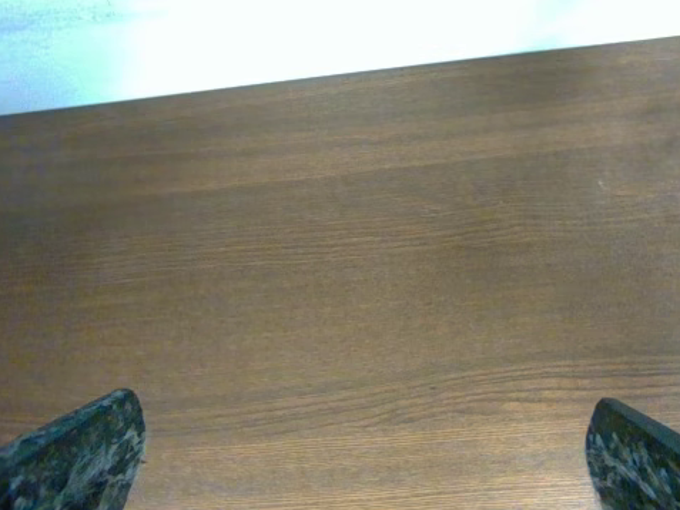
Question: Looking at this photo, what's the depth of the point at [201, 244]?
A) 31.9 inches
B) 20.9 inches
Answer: B

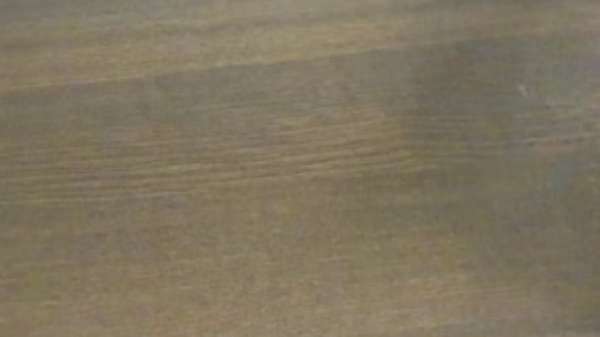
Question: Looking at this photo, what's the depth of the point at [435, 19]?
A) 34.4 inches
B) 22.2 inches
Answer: B

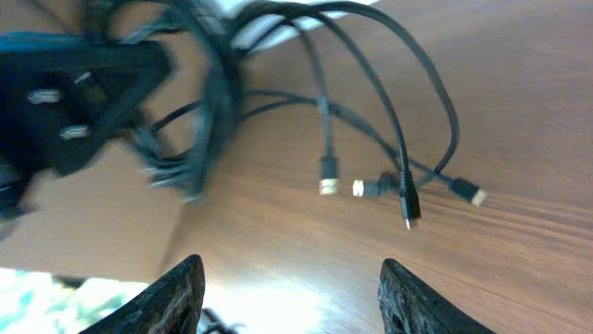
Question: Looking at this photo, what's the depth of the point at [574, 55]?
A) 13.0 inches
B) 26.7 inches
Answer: A

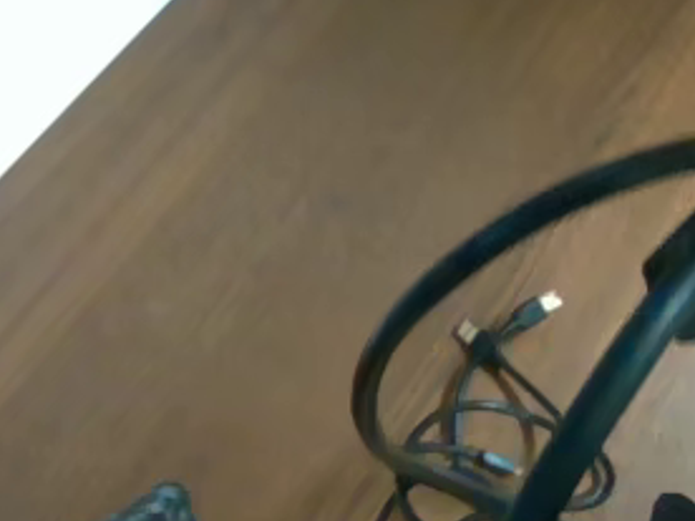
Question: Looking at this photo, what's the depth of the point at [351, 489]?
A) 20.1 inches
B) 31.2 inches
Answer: A

